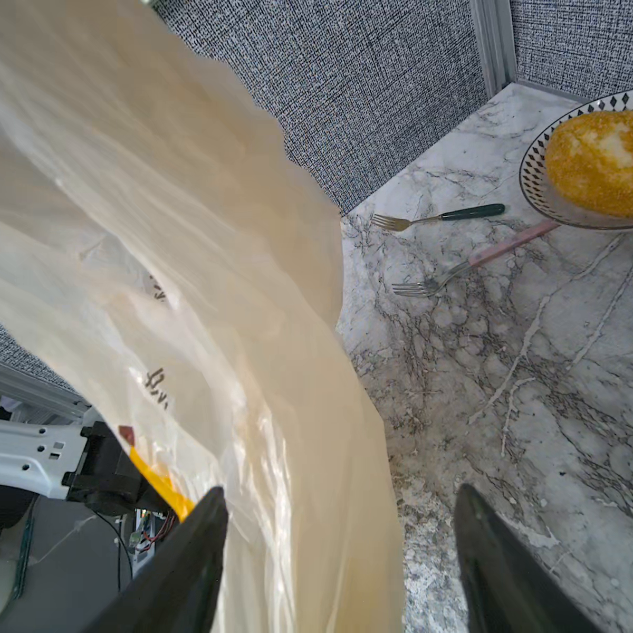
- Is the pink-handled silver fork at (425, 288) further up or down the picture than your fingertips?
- up
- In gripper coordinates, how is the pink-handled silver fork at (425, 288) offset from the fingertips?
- 112 mm to the right, 108 mm down and 385 mm forward
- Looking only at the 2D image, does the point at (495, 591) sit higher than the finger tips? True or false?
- false
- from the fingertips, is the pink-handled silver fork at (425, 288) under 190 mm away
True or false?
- false
